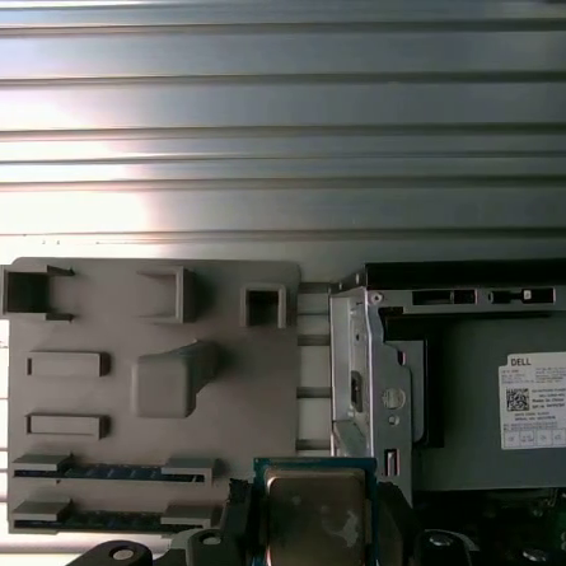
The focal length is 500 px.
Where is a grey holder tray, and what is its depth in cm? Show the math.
Pixel: (148, 319)
Edges: (9, 394), (295, 397)
Span in pixels = sqrt((295 - 9)^2 + (397 - 394)^2) = 286 px
Actual span: about 21.6 cm
Depth = focal length * actual span / span in pixels = 500 * 21.6 / 286 = 37.8 cm
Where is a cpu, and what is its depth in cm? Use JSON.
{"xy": [316, 519], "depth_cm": 14.8}
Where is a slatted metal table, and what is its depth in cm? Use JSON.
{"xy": [257, 127], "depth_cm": 38.1}
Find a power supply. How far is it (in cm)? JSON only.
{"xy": [561, 401], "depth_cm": 22.3}
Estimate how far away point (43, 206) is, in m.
0.384
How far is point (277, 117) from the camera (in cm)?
38.1
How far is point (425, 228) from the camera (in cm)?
38.0
